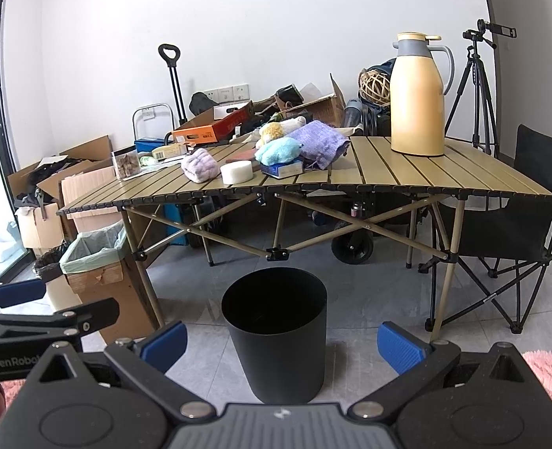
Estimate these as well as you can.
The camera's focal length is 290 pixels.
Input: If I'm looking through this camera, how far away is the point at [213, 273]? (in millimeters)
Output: 1202 millimeters from the camera.
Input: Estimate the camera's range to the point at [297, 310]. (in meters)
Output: The depth is 0.706 meters.
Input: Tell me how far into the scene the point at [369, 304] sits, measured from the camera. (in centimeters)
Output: Around 91.5 centimeters.
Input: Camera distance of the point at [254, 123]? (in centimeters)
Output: Somewhere near 115.1 centimeters.
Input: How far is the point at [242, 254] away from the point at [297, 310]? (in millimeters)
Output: Around 645 millimeters, point to point.
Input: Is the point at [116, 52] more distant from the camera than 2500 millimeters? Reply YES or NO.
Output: NO
